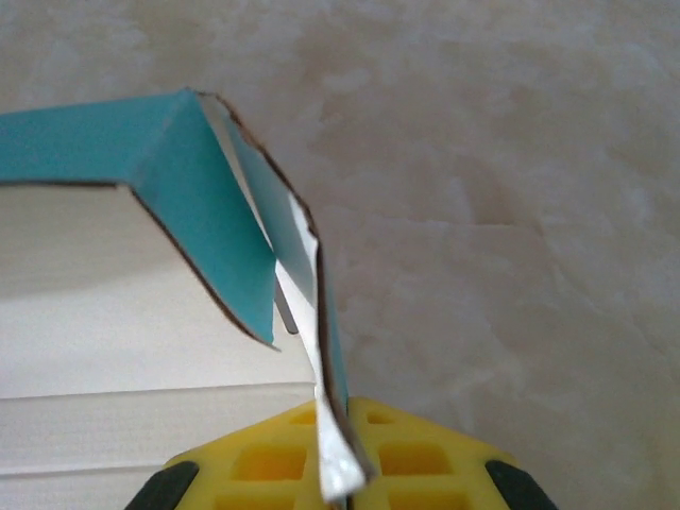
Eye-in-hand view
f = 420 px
[request] Estimate how far from the lens the point at 648,197 is. In cm, please. Don't use digits.
[reply] twenty centimetres
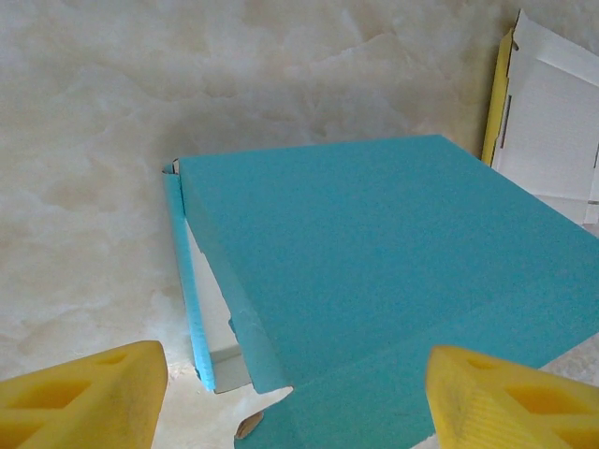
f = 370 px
[request] Estimate how far from the lens the point at 474,132 is. In cm, please. Don't use digits.
[reply] thirty-three centimetres
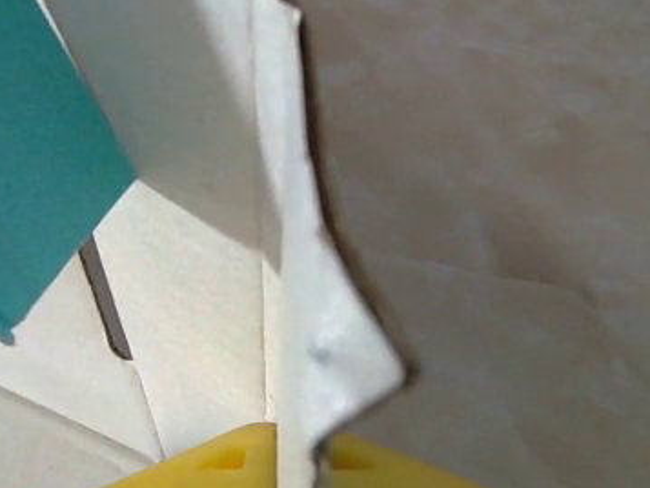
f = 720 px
[request] Estimate how far from the lens the point at 417,315 is. In cm, please. Don't use digits.
[reply] twenty-two centimetres
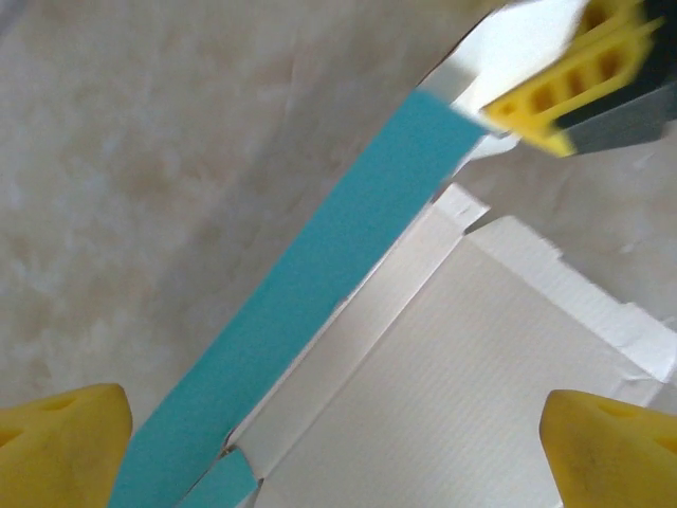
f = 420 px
[request] Estimate how far from the lens the point at 158,60 is. In cm, please. Don't use digits.
[reply] thirty-three centimetres
